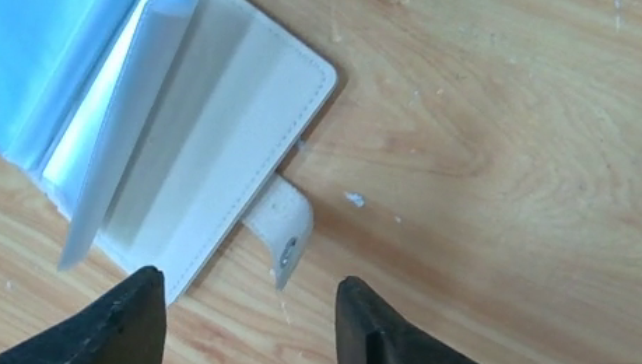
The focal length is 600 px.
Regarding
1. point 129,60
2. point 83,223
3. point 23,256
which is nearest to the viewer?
point 129,60

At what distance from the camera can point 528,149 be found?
19.2 cm

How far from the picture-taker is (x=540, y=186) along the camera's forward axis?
19.3 cm

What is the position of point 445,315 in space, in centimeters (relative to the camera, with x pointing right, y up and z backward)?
(4.1, -4.5, -20.4)

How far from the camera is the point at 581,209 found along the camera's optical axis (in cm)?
19.1

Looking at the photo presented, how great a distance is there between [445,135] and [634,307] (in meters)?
0.079

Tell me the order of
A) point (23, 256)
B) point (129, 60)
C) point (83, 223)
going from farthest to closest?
point (23, 256) → point (83, 223) → point (129, 60)

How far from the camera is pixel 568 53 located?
186 millimetres

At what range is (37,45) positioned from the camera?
0.208 metres

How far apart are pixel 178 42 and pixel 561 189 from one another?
133mm

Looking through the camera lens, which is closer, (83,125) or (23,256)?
(83,125)

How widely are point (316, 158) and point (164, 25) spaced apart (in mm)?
66

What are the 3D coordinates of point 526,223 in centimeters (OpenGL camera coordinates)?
(6.5, -1.3, -19.5)

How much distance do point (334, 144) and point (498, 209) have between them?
0.057 m

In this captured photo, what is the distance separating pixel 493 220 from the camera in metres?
0.197

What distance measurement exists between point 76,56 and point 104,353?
0.143 metres

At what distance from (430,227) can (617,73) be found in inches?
2.80

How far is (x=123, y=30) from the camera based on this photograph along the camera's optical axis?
20.7 cm

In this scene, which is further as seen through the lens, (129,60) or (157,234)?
(157,234)

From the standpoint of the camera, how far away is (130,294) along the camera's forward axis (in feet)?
0.406

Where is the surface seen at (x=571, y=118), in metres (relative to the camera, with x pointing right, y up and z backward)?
(0.075, 0.019, -0.188)

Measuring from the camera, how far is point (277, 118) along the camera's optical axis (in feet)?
0.674
